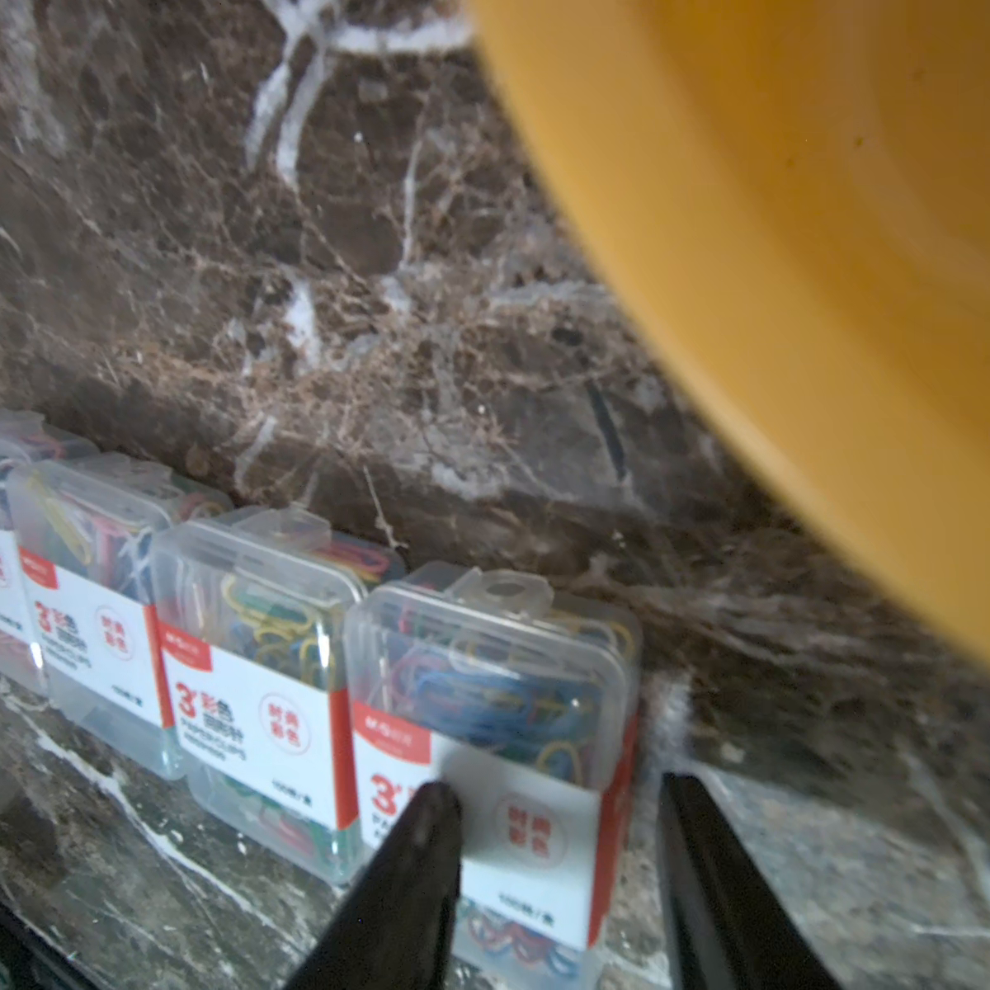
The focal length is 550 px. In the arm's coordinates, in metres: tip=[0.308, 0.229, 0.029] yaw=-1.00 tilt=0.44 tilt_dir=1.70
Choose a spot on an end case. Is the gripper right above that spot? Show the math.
End case: at (500, 711)
Spot straight below the gripper: (564, 807)
Offset right in the image ≈ -0.010 m
Offset up in the image ≈ 0.016 m
Image right, in the arm's axes = (cos(yaw), sin(yaw)) = (cos(-1.00), sin(-1.00)) = (0.540, -0.841)
Image up, in the arm's axes = (-sin(yaw), cos(yaw)) = (0.841, 0.540)
Move = offset right × image right + offset up × image up = -0.010 × (0.540, -0.841) + 0.016 × (0.841, 0.540) = (0.008, 0.017) m
Goal = tip + move = (0.308, 0.229) + (0.008, 0.017) = (0.316, 0.246) m
Length of the move = √(0.008² + 0.017²) = 0.019 m
Lined up (within 0.02 m)? 0.019 < 0.02, so yes
